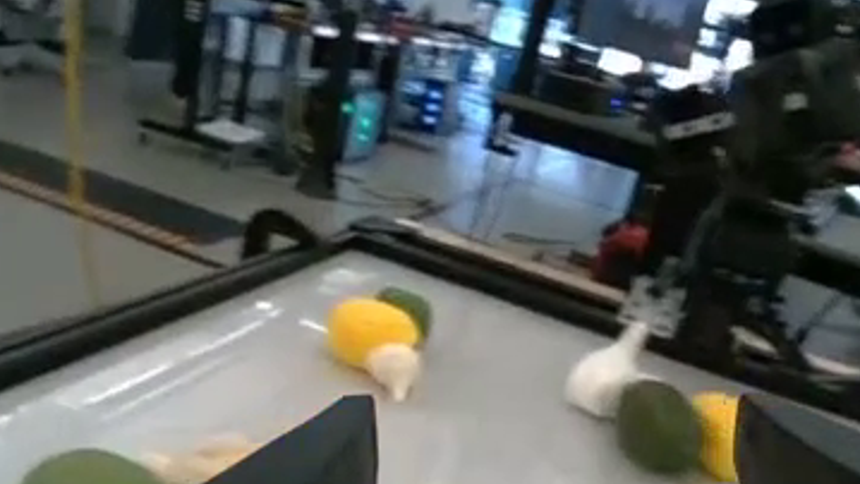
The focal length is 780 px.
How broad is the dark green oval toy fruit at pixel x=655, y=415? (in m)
0.054 meters
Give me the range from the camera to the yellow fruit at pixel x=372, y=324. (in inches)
21.2 inches
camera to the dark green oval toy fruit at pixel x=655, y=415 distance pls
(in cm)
50.6 centimeters
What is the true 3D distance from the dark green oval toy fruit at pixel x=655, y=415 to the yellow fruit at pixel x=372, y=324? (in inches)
7.9 inches
